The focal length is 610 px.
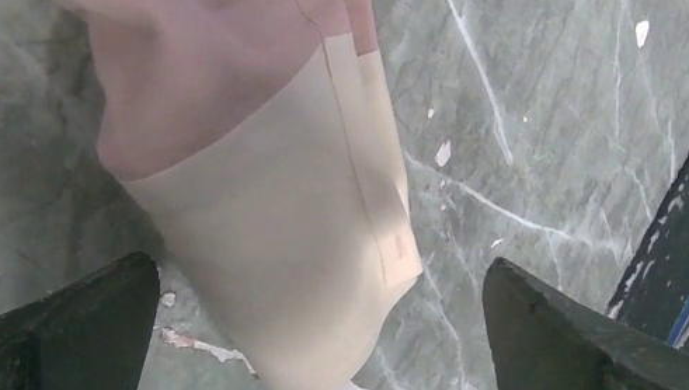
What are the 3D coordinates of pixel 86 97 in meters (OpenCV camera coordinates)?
(-0.058, -0.022, 0.135)

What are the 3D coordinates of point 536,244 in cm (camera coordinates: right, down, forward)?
(7.5, 1.9, 23.7)

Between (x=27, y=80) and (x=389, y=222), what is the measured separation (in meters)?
0.095

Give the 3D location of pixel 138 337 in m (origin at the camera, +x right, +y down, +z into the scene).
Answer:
(-0.045, 0.031, 0.131)

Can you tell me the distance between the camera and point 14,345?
0.086 meters

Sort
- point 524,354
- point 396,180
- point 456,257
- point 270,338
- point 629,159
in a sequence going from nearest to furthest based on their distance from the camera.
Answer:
point 524,354, point 270,338, point 396,180, point 456,257, point 629,159

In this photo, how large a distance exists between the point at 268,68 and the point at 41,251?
0.223ft

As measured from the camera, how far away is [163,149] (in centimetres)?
11.9

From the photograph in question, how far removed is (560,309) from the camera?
105 millimetres

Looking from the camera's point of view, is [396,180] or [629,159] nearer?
[396,180]

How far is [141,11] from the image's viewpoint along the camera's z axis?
11.3cm

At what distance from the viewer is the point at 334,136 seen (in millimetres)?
145

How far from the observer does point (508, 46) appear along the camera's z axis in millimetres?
201

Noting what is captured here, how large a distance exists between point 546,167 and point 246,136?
0.140m

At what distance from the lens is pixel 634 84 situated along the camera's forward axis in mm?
244

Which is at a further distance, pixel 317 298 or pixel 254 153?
pixel 317 298

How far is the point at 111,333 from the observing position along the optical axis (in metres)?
0.115

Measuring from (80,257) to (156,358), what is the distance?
36mm

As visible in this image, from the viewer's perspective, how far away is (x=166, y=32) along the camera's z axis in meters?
0.116

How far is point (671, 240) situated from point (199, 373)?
0.235 metres

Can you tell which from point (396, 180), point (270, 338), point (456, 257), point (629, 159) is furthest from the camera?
point (629, 159)

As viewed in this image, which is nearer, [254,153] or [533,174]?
[254,153]

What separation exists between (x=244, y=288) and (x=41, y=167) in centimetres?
5.3
